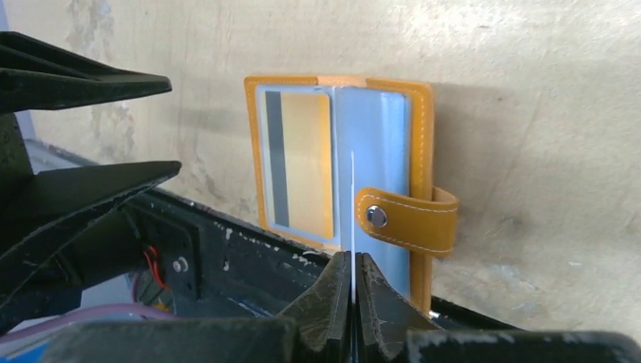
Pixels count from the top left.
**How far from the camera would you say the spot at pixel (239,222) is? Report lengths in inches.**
13.0 in

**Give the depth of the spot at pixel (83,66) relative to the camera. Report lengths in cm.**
23.4 cm

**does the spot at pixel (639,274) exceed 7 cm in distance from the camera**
yes

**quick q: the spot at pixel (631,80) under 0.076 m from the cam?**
no

